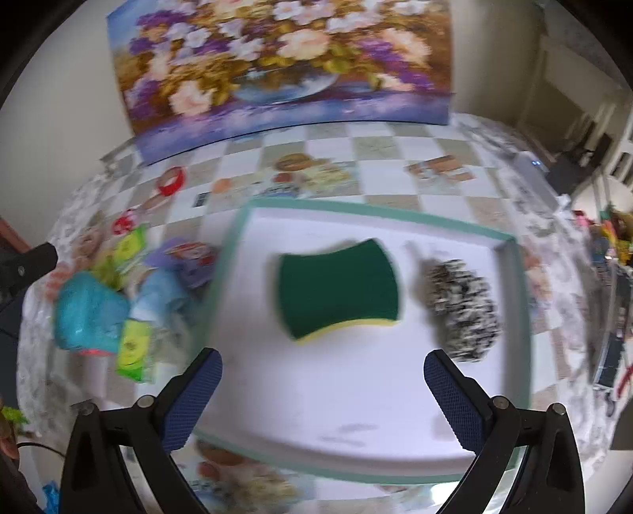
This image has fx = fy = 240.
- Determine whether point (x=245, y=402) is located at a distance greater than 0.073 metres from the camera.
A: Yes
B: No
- A
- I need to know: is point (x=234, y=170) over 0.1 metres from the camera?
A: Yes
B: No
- A
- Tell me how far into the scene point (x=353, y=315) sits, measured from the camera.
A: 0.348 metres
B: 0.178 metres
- B
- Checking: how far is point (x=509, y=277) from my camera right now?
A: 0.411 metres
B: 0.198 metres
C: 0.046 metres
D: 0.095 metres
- B
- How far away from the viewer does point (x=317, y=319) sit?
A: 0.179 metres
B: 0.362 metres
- A
